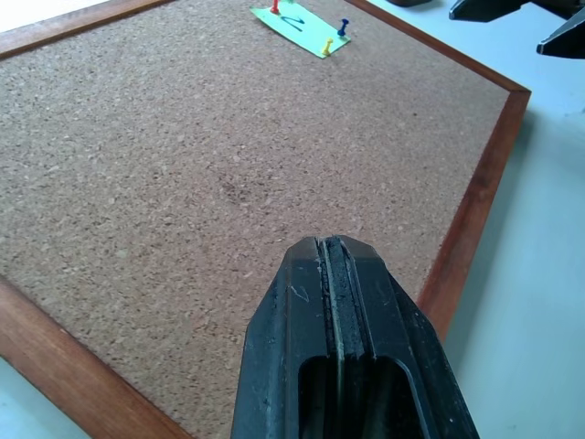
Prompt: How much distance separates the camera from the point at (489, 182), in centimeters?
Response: 24.2 centimeters

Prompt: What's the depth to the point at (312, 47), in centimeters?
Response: 28.8 centimeters

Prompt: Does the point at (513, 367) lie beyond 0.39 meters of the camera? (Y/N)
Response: N

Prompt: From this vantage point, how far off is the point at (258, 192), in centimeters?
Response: 19.2 centimeters

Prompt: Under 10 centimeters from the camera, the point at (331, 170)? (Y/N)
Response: N

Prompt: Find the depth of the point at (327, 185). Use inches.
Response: 8.1 inches

